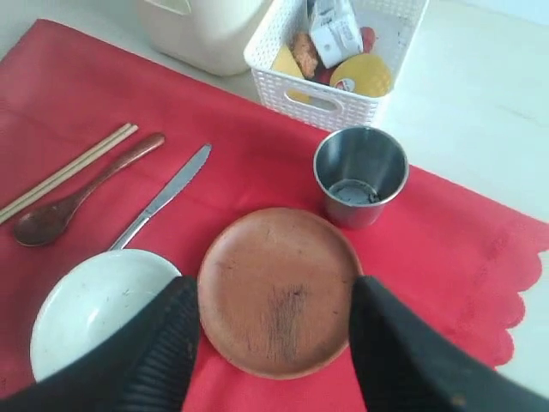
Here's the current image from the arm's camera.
Question: Between saying the cup is on the photo's right and saying it is on the photo's left, which is the mistake, the first or the second?
Answer: The second.

Question: Would moving the gripper right in the camera's view bring it closer to the cup?
Answer: Yes.

